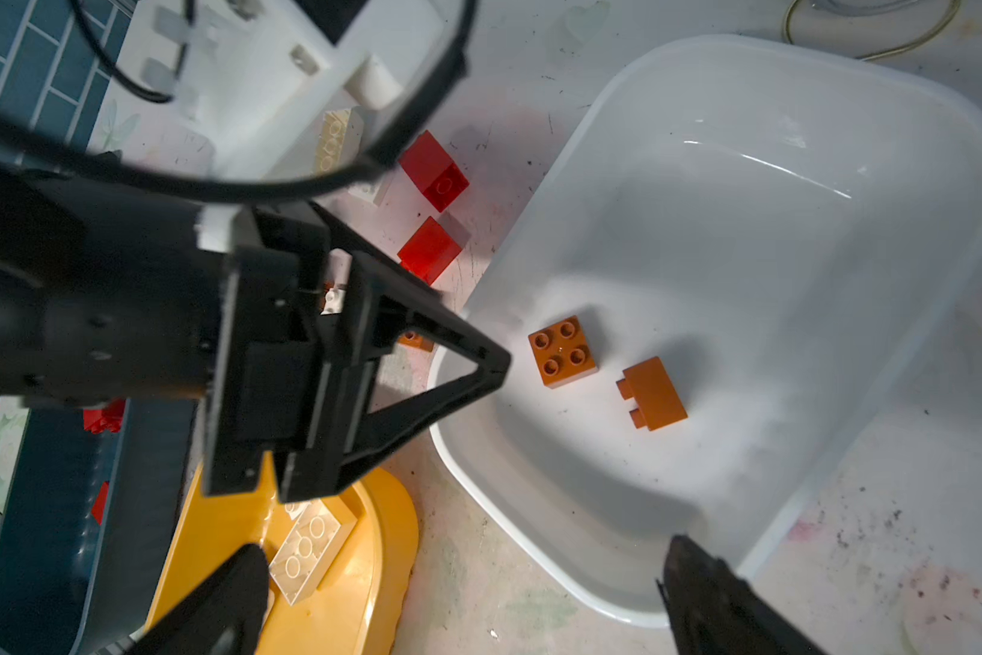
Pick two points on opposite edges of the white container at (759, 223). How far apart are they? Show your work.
True size ≈ 25.6 cm
Edge pixels: (527, 549), (871, 65)
Size in the image = √((871 − 527)² + (549 − 65)²) = 594 px
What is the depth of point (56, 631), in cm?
35.6
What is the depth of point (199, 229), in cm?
10.0
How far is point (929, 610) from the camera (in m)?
0.178
